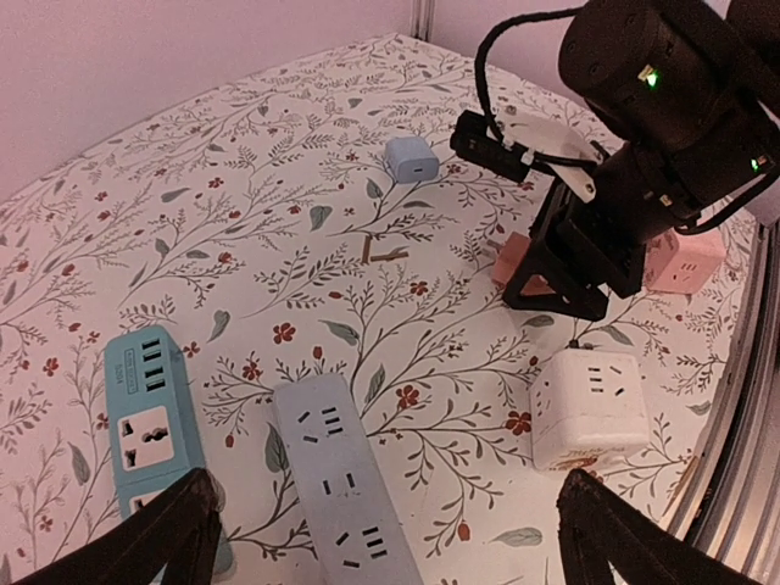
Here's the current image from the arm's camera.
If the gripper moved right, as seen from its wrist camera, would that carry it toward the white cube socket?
yes
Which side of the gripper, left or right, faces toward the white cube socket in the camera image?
right
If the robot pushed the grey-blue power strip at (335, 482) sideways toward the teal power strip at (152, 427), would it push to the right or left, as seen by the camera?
left
